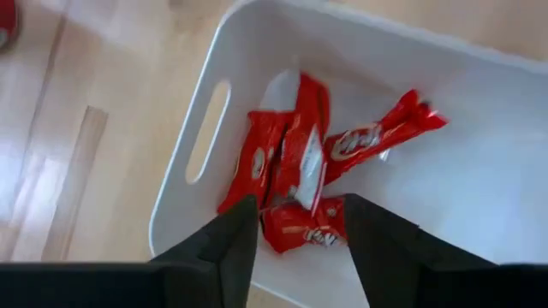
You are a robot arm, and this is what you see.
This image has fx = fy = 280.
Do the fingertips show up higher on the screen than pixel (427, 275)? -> yes
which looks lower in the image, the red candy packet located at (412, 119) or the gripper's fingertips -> the gripper's fingertips
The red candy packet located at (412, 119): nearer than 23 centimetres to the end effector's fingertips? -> yes
